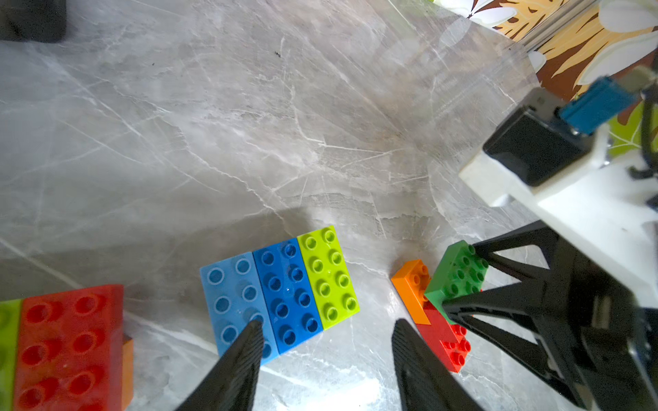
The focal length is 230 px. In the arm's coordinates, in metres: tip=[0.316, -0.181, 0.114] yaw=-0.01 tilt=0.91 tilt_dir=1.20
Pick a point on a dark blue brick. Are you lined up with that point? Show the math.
Dark blue brick: pixel (279, 261)
Spot straight below the gripper: (287, 319)
Error right in the picture ≈ -0.007 m
Error up in the picture ≈ 0.033 m
Picture right, in the arm's axes = (cos(yaw), sin(yaw)) = (cos(-0.01), sin(-0.01)) = (1.000, -0.010)
Picture up, in the arm's axes = (-sin(yaw), cos(yaw)) = (0.010, 1.000)
Move = error right × picture right + error up × picture up = -0.007 × (1.000, -0.010) + 0.033 × (0.010, 1.000) = (-0.007, 0.033) m
Target = tip + move = (0.316, -0.181) + (-0.007, 0.033) = (0.309, -0.148) m
Distance to move = √((-0.007)² + 0.033²) = 0.034 m
Lined up (within 0.02 m)? 0.034 ≥ 0.02, so no
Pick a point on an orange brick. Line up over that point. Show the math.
Orange brick: pixel (410, 280)
Spot straight below the gripper: (287, 319)
Error right in the picture ≈ 0.121 m
Error up in the picture ≈ 0.025 m
Picture right, in the arm's axes = (cos(yaw), sin(yaw)) = (cos(-0.01), sin(-0.01)) = (1.000, -0.010)
Picture up, in the arm's axes = (-sin(yaw), cos(yaw)) = (0.010, 1.000)
Move = error right × picture right + error up × picture up = 0.121 × (1.000, -0.010) + 0.025 × (0.010, 1.000) = (0.121, 0.024) m
Target = tip + move = (0.316, -0.181) + (0.121, 0.024) = (0.437, -0.157) m
Distance to move = √(0.121² + 0.024²) = 0.123 m
Lined up already (within 0.02 m)? 0.123 ≥ 0.02, so no
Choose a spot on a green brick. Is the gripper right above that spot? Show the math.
Green brick: pixel (332, 287)
Spot straight below the gripper: (287, 319)
Error right in the picture ≈ 0.033 m
Error up in the picture ≈ 0.018 m
Picture right, in the arm's axes = (cos(yaw), sin(yaw)) = (cos(-0.01), sin(-0.01)) = (1.000, -0.010)
Picture up, in the arm's axes = (-sin(yaw), cos(yaw)) = (0.010, 1.000)
Move = error right × picture right + error up × picture up = 0.033 × (1.000, -0.010) + 0.018 × (0.010, 1.000) = (0.033, 0.018) m
Target = tip + move = (0.316, -0.181) + (0.033, 0.018) = (0.349, -0.163) m
Distance to move = √(0.033² + 0.018²) = 0.038 m
Lined up (within 0.02 m)? 0.038 ≥ 0.02, so no
